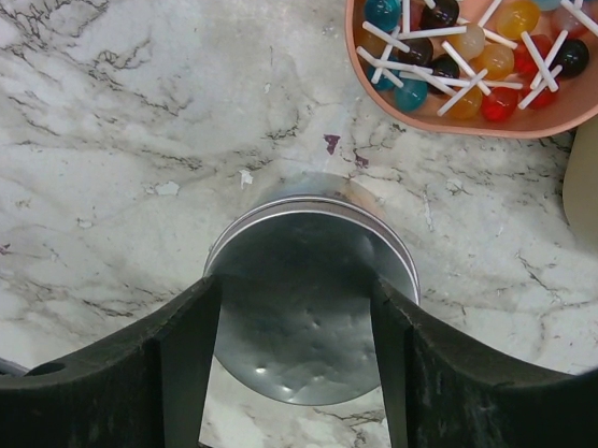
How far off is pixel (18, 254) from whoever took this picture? 0.244 meters
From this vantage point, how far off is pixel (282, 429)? 0.259 meters
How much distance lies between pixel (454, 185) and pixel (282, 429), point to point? 0.180 meters
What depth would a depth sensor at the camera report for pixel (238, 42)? 0.194 meters
